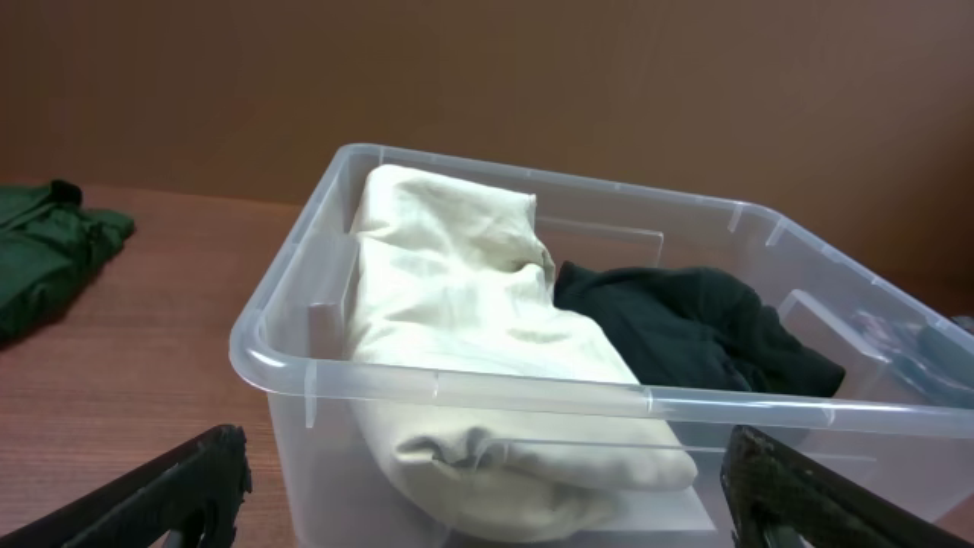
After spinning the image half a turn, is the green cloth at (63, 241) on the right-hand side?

yes

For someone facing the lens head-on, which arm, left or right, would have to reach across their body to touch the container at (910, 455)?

right

